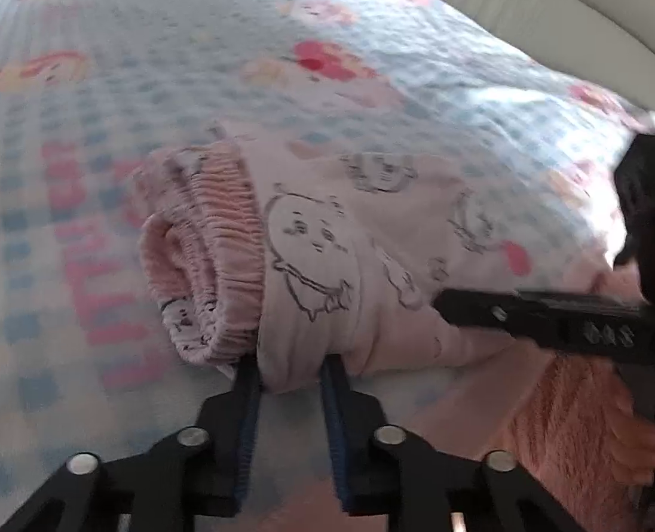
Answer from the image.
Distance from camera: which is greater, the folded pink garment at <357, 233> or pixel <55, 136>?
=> Pixel <55, 136> lies farther out.
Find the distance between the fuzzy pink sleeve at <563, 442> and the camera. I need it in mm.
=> Somewhere near 240 mm.
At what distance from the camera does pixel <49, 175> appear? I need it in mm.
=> I'd say 159 mm.
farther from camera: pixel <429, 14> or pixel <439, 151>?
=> Pixel <429, 14>.
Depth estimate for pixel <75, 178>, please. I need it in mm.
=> Estimated at 163 mm.
